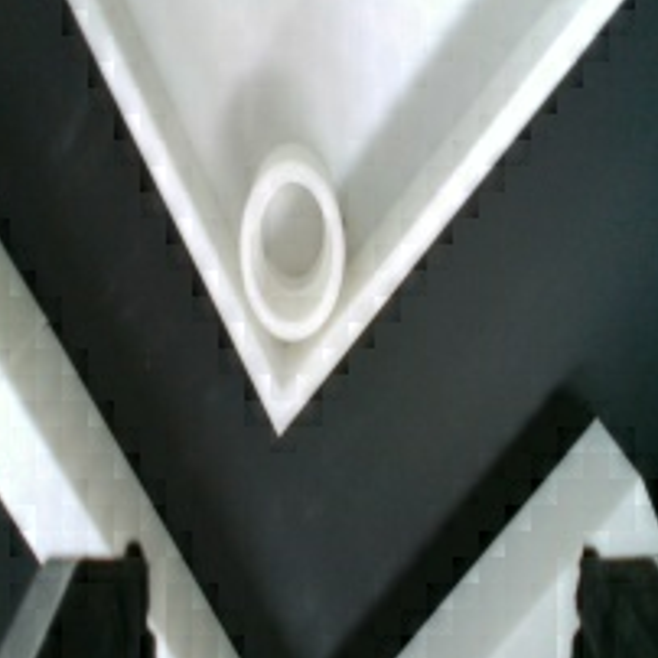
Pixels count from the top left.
Is the camera closer to the round socket located at (x=291, y=242) than to the surface at (x=340, y=591)? Answer yes or no.
=> yes
What is the true 3D distance from the surface at (x=157, y=600) to the round socket located at (x=291, y=242) (m)? Number only.
=> 0.085
Camera distance of the surface at (x=640, y=112) (m)? Number only.
=> 0.182
How far off is the surface at (x=386, y=27) from whoever took this picture (m)? Number only.
=> 0.172
How far back from the lens is the surface at (x=311, y=379) (m)? Number only.
=> 0.162
Less than 0.081 m between the lens and the surface at (x=587, y=229)? Answer yes or no.
=> no
